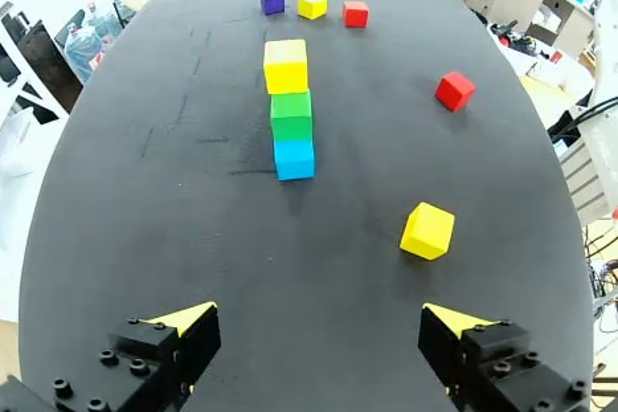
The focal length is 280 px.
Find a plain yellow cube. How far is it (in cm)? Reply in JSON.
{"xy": [312, 4], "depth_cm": 31.5}
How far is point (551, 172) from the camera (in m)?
0.25
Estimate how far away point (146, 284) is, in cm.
19.8
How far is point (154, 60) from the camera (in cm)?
30.9
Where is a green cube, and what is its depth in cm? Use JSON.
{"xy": [289, 107], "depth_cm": 19.2}
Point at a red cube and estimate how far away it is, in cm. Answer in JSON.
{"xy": [454, 93], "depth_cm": 25.8}
